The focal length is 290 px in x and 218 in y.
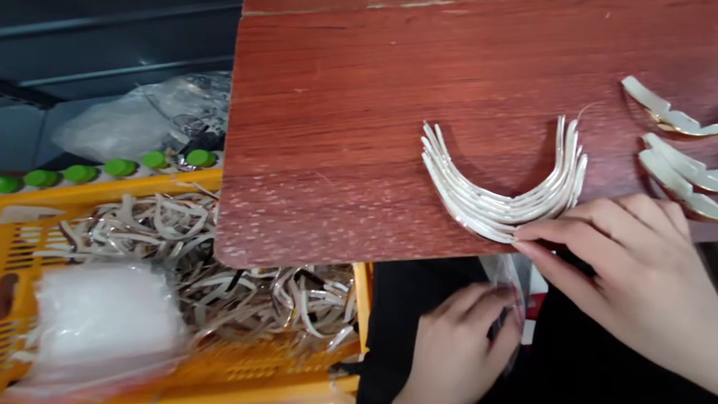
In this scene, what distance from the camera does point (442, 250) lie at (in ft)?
0.682

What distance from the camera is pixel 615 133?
175 millimetres

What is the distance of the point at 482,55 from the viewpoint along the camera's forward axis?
0.204m

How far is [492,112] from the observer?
0.659 ft

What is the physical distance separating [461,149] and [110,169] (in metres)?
0.707

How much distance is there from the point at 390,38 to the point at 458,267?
1.137ft

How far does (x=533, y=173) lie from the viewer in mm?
192

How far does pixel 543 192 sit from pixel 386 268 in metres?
0.279

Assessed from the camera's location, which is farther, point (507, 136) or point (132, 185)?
point (132, 185)

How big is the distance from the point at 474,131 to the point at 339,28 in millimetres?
177

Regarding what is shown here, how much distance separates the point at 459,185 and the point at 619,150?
131 millimetres

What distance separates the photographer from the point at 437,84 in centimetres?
21.5

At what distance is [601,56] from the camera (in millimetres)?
175

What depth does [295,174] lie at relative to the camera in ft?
0.791

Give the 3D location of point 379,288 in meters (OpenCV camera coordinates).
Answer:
(0.032, 0.147, 0.420)

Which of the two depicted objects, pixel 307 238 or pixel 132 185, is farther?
pixel 132 185

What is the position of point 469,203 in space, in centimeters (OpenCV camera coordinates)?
(7.5, 0.3, 19.1)

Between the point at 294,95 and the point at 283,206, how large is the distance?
121 millimetres

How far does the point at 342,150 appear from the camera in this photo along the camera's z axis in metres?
0.234

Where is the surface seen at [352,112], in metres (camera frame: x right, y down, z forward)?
(-0.006, -0.096, 0.234)

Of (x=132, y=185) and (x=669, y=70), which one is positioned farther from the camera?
(x=132, y=185)
